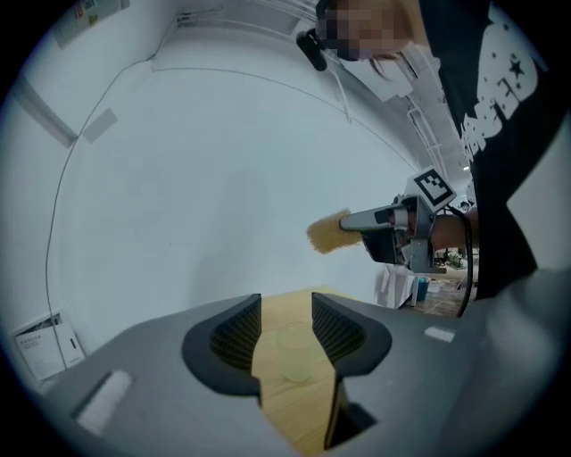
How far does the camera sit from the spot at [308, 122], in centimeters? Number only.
77.4

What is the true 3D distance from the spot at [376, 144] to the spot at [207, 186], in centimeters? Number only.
164.1

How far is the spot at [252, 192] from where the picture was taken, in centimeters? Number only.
60.6

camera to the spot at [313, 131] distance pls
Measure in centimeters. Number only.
78.6

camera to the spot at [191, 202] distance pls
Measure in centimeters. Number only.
49.1

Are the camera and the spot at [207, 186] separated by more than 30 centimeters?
Yes.

